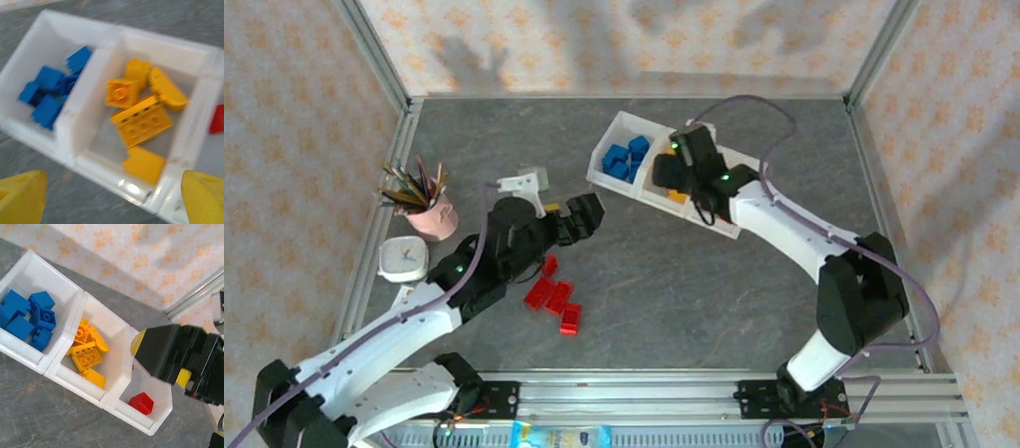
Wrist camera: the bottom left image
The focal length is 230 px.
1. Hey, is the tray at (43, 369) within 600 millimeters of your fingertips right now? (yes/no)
Yes
